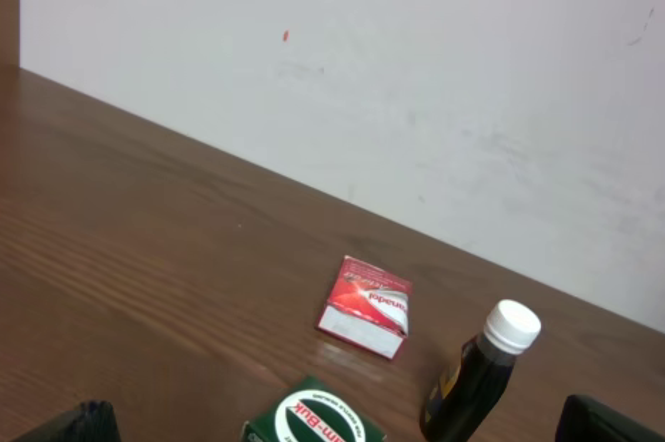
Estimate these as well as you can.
Operator: How far does the camera sit from the white cap in metres? Reply in plain English.
Robot: The white cap sits about 0.276m away.
Operator: Width of the red box greater than 0.11m?
Robot: No.
Operator: What distance separates the dark bottle from the camera in metres? Reply in plain English.
Robot: It's roughly 0.297m from the lens.
Operator: Would the dark bottle make it through a 0.014m-wide passage?
Robot: No.
Operator: The white cap: how wide in metres? Reply in plain English.
Robot: I'd say 0.029m.
Operator: Please compute the straight-line distance between the dark bottle near (468, 391) and the white cap near (513, 322). [metres] Reply in plain English.
Robot: It comes to 0.055m.
